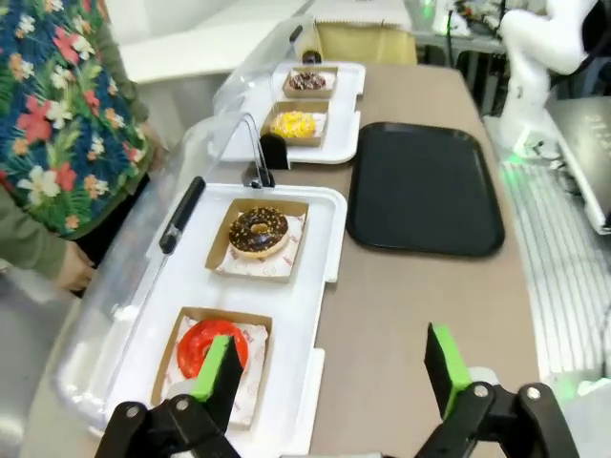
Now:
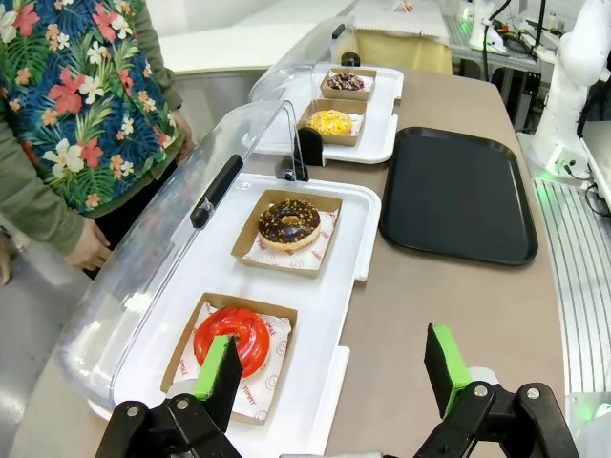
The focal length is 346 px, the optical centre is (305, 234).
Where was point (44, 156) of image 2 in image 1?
[19, 185]
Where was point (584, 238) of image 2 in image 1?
[556, 218]
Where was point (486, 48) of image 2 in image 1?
[449, 32]
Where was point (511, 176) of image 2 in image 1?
[476, 165]
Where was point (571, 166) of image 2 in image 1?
[539, 147]
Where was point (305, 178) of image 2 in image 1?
[272, 184]
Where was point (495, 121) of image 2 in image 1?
[459, 109]
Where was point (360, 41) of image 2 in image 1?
[323, 34]
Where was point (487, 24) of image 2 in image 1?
[451, 9]
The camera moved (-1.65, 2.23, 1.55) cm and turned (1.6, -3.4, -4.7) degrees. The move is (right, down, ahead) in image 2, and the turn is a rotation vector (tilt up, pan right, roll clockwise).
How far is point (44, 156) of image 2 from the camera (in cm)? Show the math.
Match in image 1: (19, 185)
Lens distortion: too large to triangulate
Depth ≈ 46.7 cm
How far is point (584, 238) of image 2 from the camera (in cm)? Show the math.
Match in image 1: (556, 218)
Lens distortion: too large to triangulate
Depth ≈ 64.0 cm
